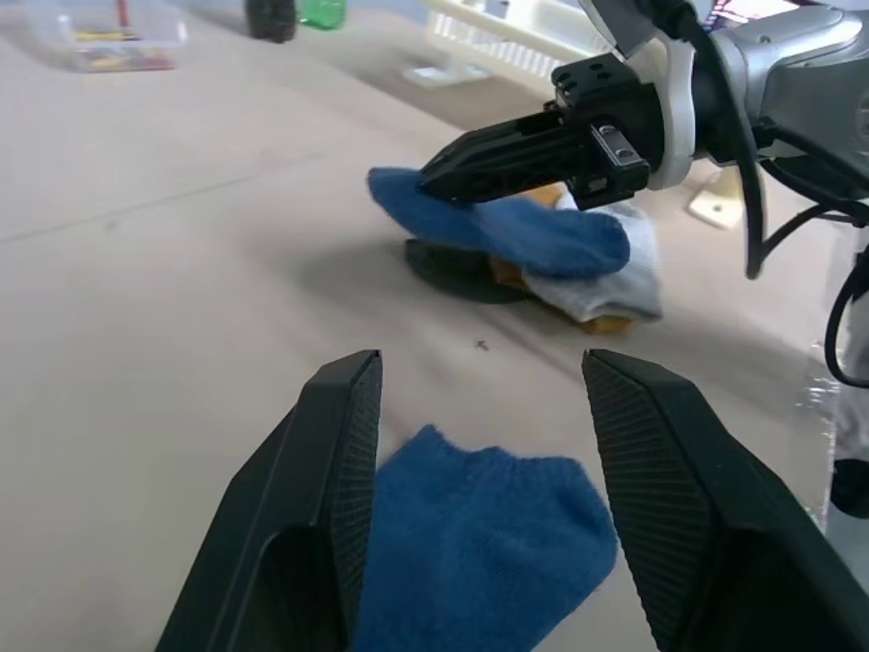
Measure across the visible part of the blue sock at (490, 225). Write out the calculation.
Actual size ≈ 14.7 cm
Endpoints: (375, 199), (628, 257)
Size in the image = sqrt((628 - 375)^2 + (257 - 199)^2) = 260 px
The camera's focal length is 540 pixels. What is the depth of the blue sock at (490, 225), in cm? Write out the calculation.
Depth = focal length * actual size / size in the image = 540 * 14.7 / 260 = 30.5 cm
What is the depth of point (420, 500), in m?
0.19
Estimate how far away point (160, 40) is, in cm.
47.9
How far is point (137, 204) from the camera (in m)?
0.31
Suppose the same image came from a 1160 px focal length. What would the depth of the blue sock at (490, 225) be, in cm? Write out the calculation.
Depth = focal length * actual size / size in the image = 1160 * 14.7 / 260 = 65.6 cm
